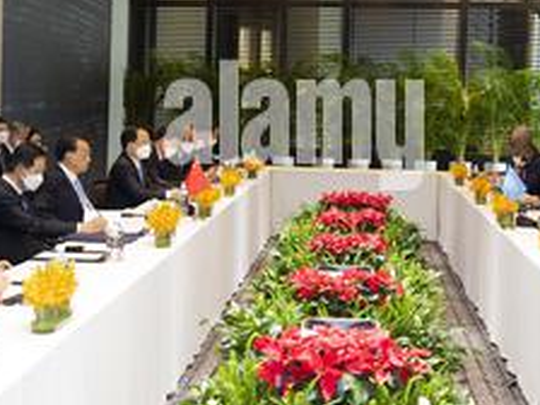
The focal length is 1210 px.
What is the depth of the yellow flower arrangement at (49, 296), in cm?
363.9
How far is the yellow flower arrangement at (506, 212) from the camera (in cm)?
714.1
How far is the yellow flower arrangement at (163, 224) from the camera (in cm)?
567.6
